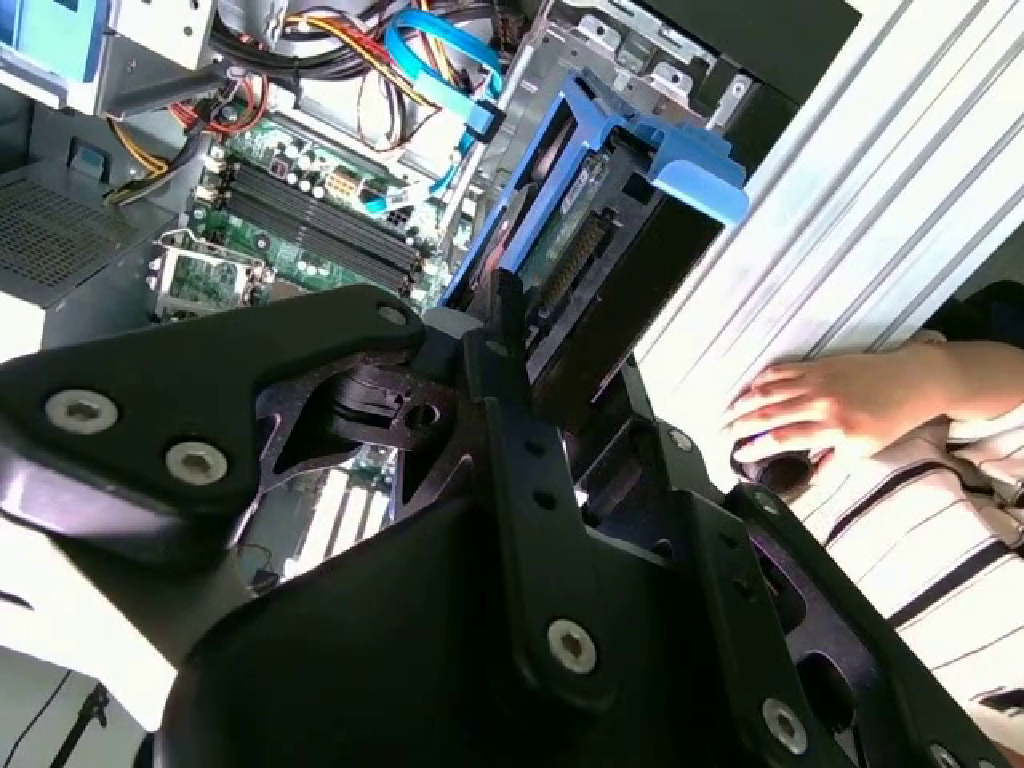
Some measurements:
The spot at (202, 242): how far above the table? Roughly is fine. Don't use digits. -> Twenty-one millimetres
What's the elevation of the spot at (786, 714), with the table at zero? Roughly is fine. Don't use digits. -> Three hundred ninety-six millimetres
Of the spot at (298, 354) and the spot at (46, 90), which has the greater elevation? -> The spot at (298, 354)
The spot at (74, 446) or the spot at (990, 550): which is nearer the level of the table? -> The spot at (990, 550)
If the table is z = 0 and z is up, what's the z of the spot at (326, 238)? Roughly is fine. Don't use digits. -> Seventeen millimetres
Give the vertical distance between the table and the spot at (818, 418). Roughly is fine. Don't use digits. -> Fifty-four millimetres
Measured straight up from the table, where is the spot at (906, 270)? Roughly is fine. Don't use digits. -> Zero millimetres
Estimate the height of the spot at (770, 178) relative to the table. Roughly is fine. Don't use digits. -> Zero millimetres
